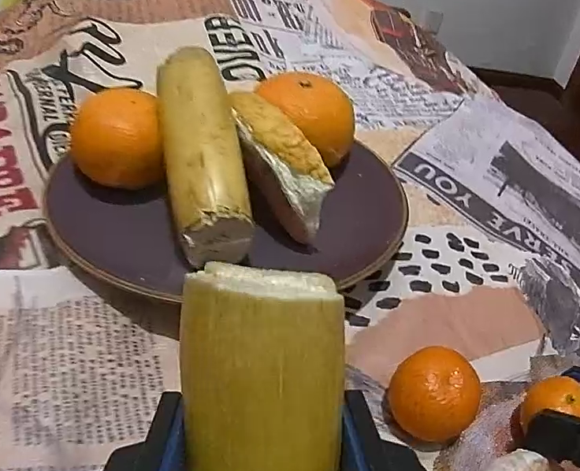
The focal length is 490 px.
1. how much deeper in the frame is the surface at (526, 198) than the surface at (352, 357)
From the camera, the surface at (526, 198) is more distant than the surface at (352, 357) by 119 millimetres.
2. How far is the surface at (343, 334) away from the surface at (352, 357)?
The Euclidean distance from the surface at (343, 334) to the surface at (352, 357) measures 112 millimetres.
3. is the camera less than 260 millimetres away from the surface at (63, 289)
Yes
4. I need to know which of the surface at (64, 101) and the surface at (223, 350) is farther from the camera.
In terms of distance to the camera, between the surface at (64, 101) and the surface at (223, 350) the larger belongs to the surface at (64, 101).
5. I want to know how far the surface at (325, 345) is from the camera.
In camera coordinates, the surface at (325, 345) has a depth of 97 millimetres.
